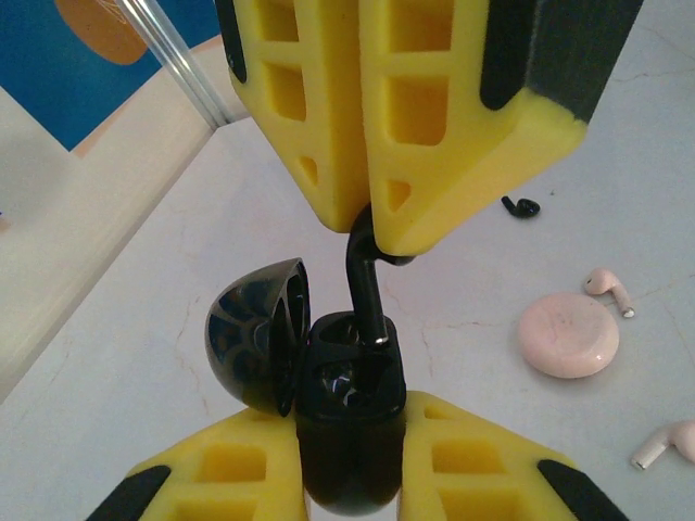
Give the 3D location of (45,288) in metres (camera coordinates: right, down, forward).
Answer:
(-0.389, 0.036, 0.542)

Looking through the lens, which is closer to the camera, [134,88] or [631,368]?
[631,368]

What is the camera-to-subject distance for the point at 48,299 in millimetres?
544

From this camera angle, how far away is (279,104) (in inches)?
3.31

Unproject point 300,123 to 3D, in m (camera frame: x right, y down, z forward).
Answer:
(-0.009, -0.026, 0.080)

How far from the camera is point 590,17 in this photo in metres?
0.06

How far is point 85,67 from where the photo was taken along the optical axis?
2.043ft

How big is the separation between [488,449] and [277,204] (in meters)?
0.45

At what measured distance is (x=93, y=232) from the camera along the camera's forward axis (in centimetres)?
60.4

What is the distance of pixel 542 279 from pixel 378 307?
0.708 ft

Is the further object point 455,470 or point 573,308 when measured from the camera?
point 573,308

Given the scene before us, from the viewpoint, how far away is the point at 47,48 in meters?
0.58

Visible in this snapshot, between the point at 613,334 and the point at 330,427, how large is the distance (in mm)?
198

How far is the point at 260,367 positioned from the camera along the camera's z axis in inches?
2.83

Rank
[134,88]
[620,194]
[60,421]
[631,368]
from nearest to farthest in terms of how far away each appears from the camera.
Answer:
[631,368] → [620,194] → [60,421] → [134,88]

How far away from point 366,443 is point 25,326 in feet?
1.97

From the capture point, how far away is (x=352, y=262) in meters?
0.09
